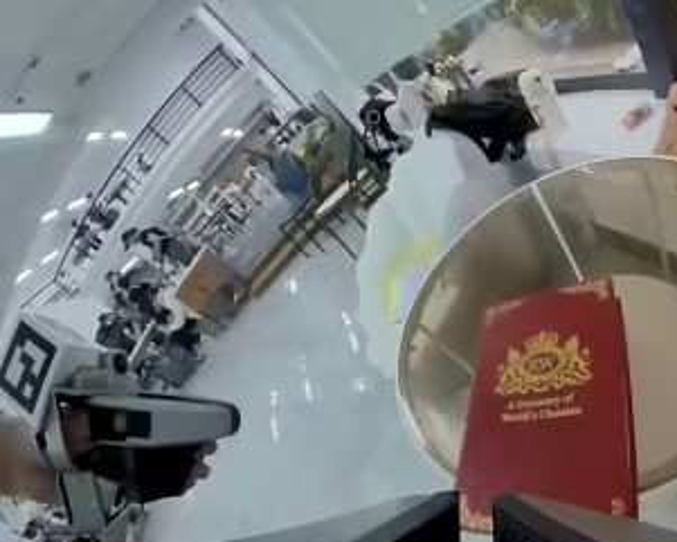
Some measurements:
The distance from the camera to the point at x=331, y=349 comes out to one thousand nine hundred one millimetres.
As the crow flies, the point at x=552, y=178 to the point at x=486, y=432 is five hundred thirty-one millimetres.
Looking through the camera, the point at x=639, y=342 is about four hundred thirty-four millimetres away.
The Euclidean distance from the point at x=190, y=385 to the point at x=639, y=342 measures four thousand seven hundred forty-one millimetres.
